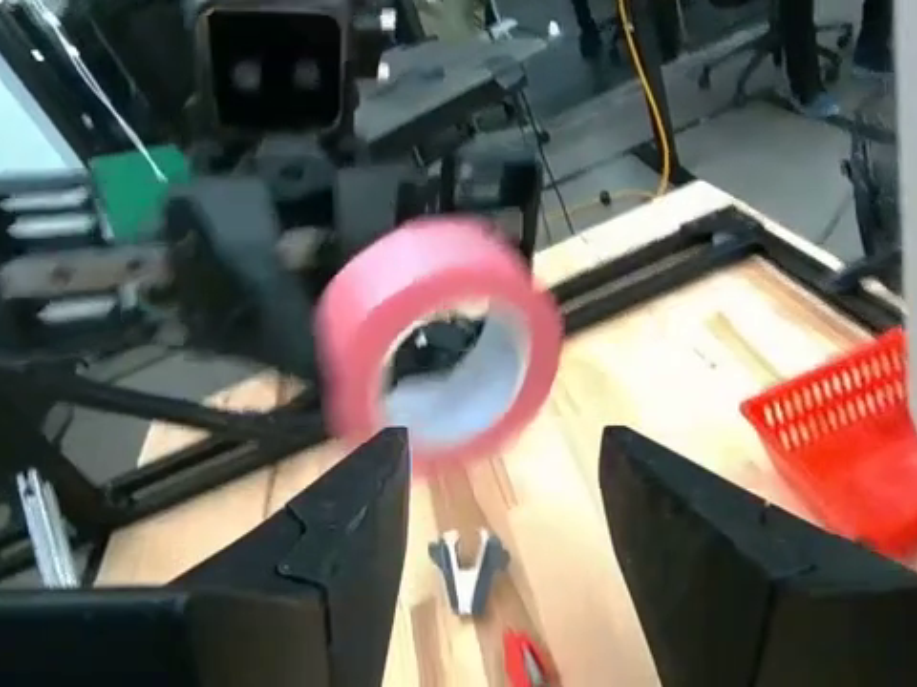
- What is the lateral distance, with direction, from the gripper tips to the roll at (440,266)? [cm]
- left by 1.4cm
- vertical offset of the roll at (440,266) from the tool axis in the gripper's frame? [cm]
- up by 2.6cm
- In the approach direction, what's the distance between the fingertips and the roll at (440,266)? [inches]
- 1.3in
